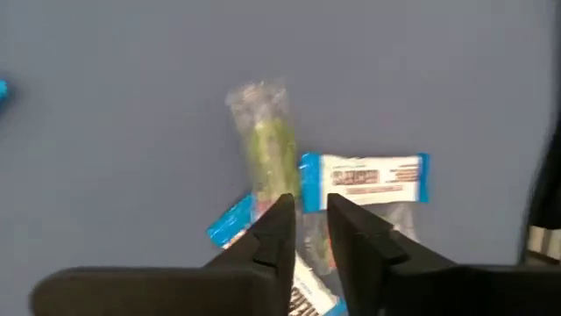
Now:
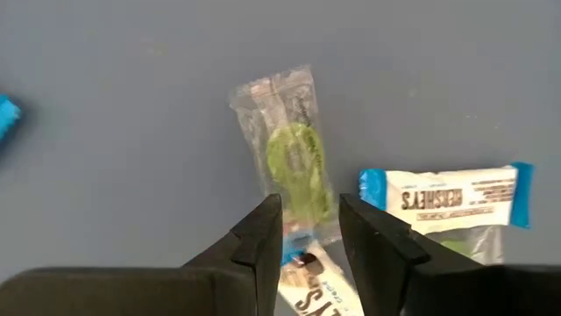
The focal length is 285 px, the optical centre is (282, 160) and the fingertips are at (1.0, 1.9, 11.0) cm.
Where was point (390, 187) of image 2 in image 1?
[324, 166]
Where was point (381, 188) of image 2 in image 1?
[318, 167]
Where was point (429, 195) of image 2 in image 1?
[354, 174]
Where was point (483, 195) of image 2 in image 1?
[395, 176]
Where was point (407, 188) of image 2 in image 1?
[337, 168]
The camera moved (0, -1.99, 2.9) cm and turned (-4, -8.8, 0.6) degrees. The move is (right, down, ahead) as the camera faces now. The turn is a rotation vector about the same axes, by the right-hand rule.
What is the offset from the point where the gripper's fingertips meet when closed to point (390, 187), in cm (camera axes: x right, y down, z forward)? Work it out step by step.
Match in image 1: (324, 166)
Lens distortion: small
Corrected for the turn = (324, 166) rotated by (4, 8.8, -0.6) degrees = (370, 145)
Parallax in y = 145 - 187 = -42 px
Pixels from centre = 145 - 160 = -15 px
Depth = (focal length * move down - pixels from centre * move ahead) / parallax = (285 * (-1.99) - (-15) * 2.9) / (-42) = (-567.15 - (-43.5)) / (-42) = -523.65 / (-42) = 12.5 cm
Right of the camera = (x - centre x) * depth / focal length = (390 - 282) * 12.5 / 285 = 4.7 cm
Down from the camera = (y - centre y) * depth / focal length = (187 - 160) * 12.5 / 285 = 1.2 cm
Offset = (right, down, depth) - fingertips = (4.7, 1.2, 12.5) - (1.0, 1.9, 11.0) = (3.7, -0.7, 1.5) cm
Would the fingertips close on that exact spot? no
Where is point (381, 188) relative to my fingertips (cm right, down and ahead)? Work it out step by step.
Match in image 1: (318, 167)
Lens distortion: small
Corrected for the turn = (318, 167) rotated by (4, 8.8, -0.6) degrees = (364, 146)
Parallax in y = 146 - 188 = -42 px
Pixels from centre = 146 - 160 = -14 px
Depth = (focal length * move down - pixels from centre * move ahead) / parallax = (285 * (-1.99) - (-14) * 2.9) / (-42) = (-567.15 - (-40.6)) / (-42) = -526.55 / (-42) = 12.5 cm
Right of the camera = (x - centre x) * depth / focal length = (381 - 282) * 12.5 / 285 = 4.3 cm
Down from the camera = (y - centre y) * depth / focal length = (188 - 160) * 12.5 / 285 = 1.2 cm
Offset = (right, down, depth) - fingertips = (4.3, 1.2, 12.5) - (1.0, 1.9, 11.0) = (3.3, -0.7, 1.5) cm
Would the fingertips close on that exact spot? no
